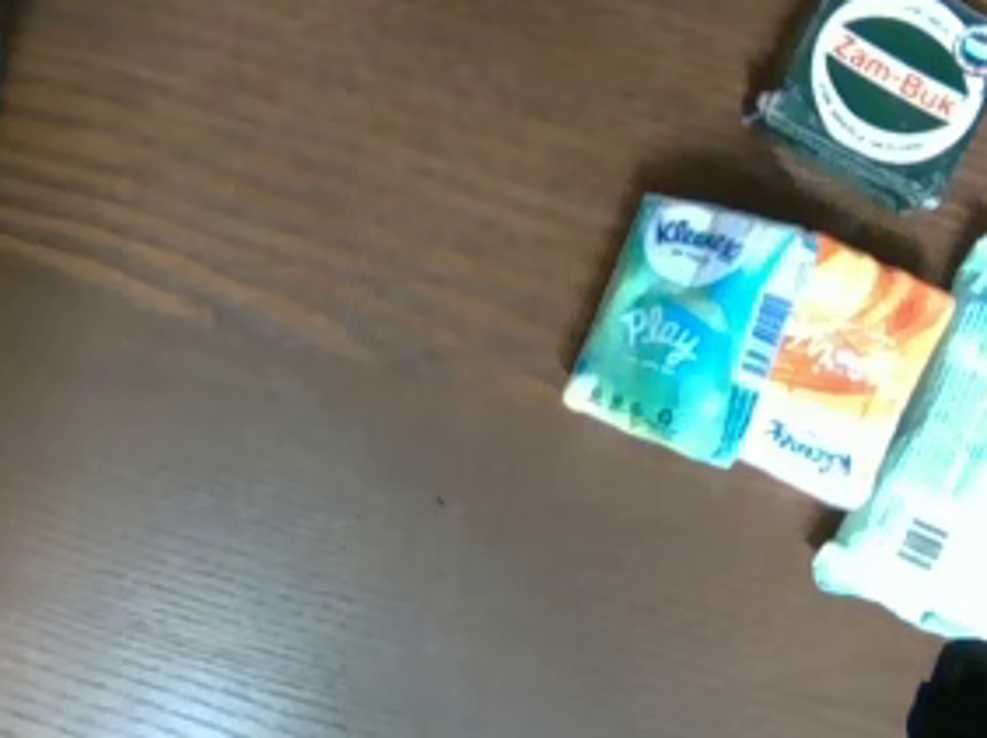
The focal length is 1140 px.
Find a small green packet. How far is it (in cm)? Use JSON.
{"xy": [901, 57], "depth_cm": 35.8}
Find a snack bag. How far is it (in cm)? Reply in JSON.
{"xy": [873, 316], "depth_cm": 35.1}
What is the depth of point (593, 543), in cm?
37.9
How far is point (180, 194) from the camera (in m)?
0.386
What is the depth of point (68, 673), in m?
0.380
